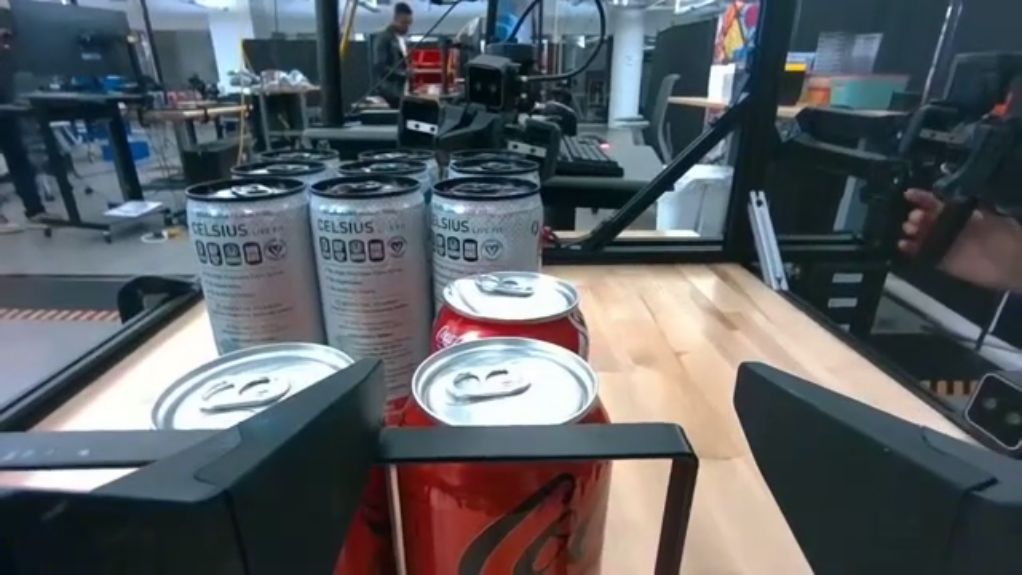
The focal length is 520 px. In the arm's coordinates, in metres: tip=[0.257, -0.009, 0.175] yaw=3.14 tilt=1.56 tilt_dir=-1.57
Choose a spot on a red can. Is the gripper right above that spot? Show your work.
Red can: at (499, 518)
Where the gripper would land: (561, 428)
Error right in the image: about -0.014 m
Error up in the image: about 0.004 m
Image right, in the arm's axes = (cos(yaw), sin(yaw)) = (cos(3.14), sin(3.14)) = (-1.000, 0.002)
Image up, in the arm's axes = (-sin(yaw), cos(yaw)) = (-0.002, -1.000)
Move = error right * image right + error up * image up = -0.014 * (-1.000, 0.002) + 0.004 * (-0.002, -1.000) = (0.014, -0.004) m
Goal = tip + move = (0.257, -0.009) + (0.014, -0.004) = (0.271, -0.013) m
Distance to move = sqrt(0.014^2 + (-0.004)^2) = 0.015 m
Lined up (within 0.02 m)? 0.015 < 0.02, so yes
